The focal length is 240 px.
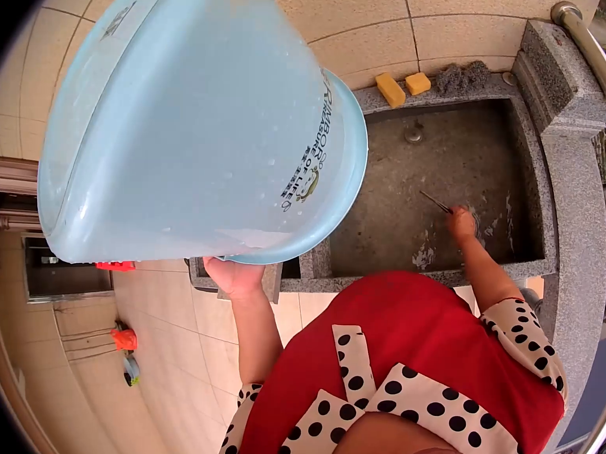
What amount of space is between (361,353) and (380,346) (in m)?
0.02

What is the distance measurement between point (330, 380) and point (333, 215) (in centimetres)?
19.6

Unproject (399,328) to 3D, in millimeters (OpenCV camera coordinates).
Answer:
(110, 119, 249)

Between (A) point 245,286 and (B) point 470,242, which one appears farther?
(B) point 470,242

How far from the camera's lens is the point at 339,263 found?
755 mm

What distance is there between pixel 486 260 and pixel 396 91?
45.1 cm

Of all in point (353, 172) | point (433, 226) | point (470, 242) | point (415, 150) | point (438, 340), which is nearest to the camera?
point (438, 340)

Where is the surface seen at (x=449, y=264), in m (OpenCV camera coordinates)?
(0.431, 0.112, 0.618)

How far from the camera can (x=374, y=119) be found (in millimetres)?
732

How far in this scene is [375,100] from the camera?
0.58 m

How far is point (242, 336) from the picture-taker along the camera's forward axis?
345 millimetres

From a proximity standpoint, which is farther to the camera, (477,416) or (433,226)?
(433,226)

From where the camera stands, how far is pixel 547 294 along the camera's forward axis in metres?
0.36

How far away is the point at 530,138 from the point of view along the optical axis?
370mm

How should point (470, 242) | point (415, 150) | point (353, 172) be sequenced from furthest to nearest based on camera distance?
point (415, 150)
point (470, 242)
point (353, 172)

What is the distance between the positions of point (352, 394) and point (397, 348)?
0.07 metres

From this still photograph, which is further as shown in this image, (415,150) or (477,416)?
(415,150)

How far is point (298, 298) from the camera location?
158.8cm

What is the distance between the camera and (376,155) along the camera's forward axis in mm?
750

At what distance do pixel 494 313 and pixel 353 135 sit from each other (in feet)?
1.05

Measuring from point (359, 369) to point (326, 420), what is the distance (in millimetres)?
67

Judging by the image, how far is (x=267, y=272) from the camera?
0.69 m

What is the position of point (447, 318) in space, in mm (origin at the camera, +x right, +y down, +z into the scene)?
(176, 114, 245)
